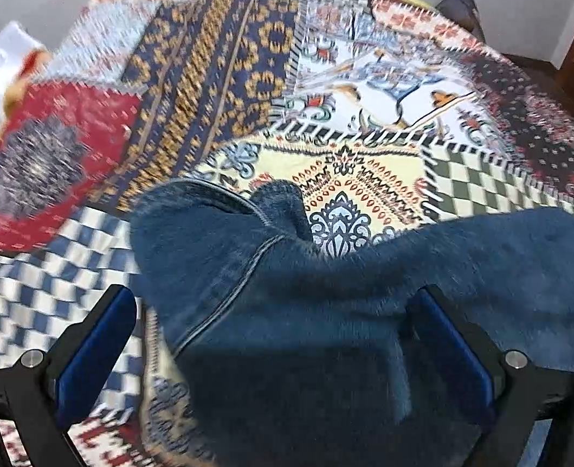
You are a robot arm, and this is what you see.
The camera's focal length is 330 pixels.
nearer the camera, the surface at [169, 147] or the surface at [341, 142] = the surface at [341, 142]
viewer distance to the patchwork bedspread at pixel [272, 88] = 30.1 cm
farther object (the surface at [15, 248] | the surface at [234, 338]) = the surface at [15, 248]
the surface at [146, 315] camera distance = 19.3 cm
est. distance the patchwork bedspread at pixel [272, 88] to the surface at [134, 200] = 17.4 cm
